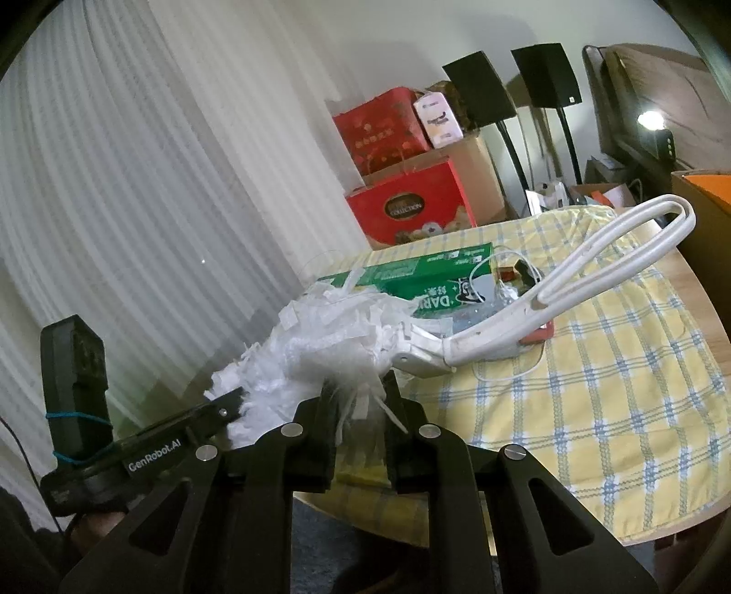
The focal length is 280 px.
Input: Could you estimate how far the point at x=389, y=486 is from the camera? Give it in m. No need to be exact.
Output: 0.16 metres.
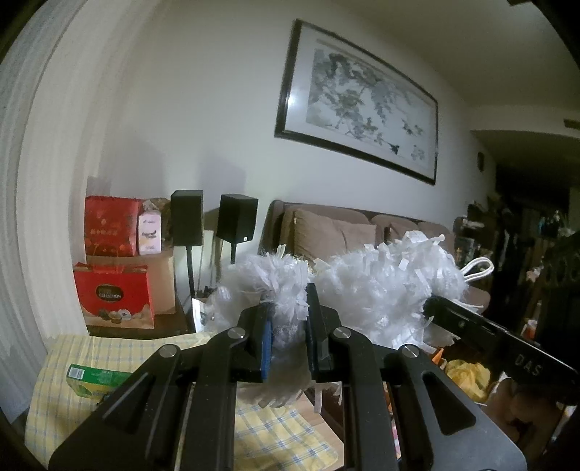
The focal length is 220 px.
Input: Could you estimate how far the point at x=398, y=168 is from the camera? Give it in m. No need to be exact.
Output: 1.64 metres.
